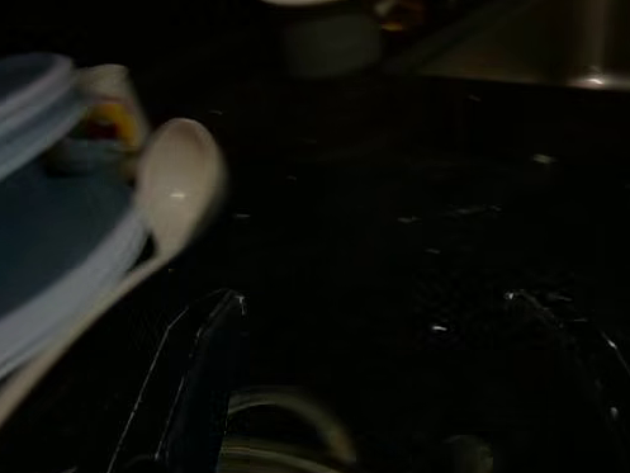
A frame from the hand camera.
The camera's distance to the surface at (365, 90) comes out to 48.6 centimetres.
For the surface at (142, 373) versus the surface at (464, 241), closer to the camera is the surface at (142, 373).
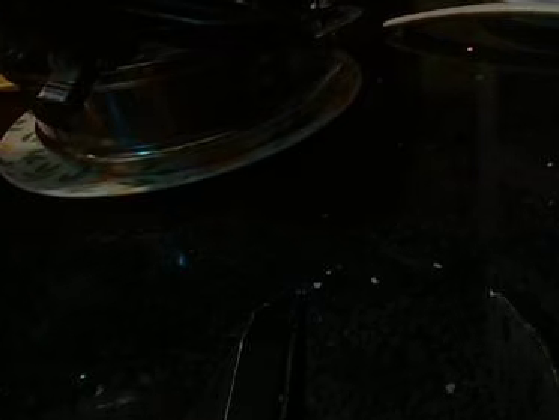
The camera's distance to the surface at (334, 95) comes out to 27.4 centimetres.
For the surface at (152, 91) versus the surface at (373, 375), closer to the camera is the surface at (373, 375).
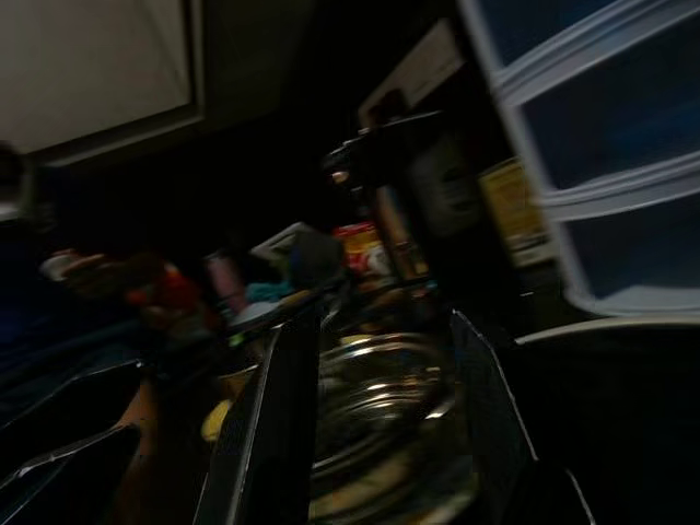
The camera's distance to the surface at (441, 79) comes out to 77.5 centimetres.
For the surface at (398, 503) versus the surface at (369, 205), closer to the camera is the surface at (398, 503).
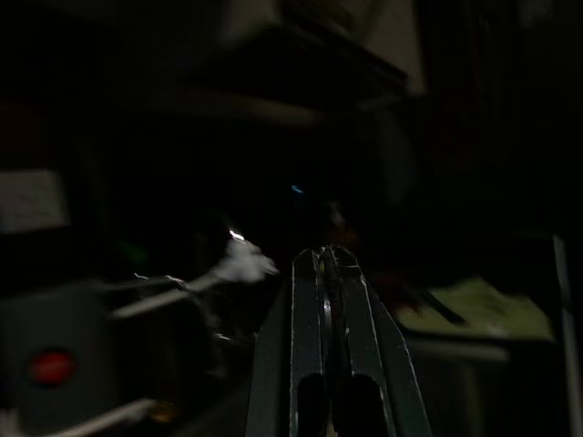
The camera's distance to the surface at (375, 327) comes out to 7.7 centimetres.
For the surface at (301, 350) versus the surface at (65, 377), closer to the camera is the surface at (301, 350).
